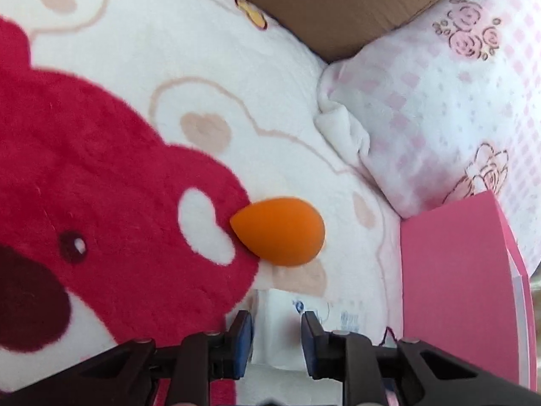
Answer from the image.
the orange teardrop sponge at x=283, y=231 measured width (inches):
2.0
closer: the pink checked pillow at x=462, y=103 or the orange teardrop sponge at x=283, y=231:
orange teardrop sponge
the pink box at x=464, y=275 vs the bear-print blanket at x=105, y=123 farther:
pink box
